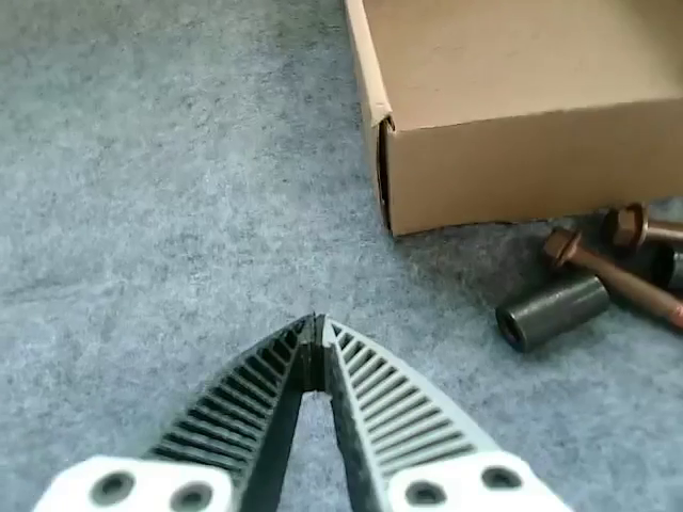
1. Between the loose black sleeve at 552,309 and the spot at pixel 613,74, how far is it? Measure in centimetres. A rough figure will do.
13 cm
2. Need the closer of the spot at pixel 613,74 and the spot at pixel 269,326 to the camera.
The spot at pixel 269,326
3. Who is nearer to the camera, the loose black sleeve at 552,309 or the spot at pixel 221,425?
The spot at pixel 221,425
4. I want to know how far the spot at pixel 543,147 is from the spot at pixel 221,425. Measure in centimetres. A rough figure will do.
13 cm
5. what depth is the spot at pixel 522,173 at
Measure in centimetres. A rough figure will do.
17 cm
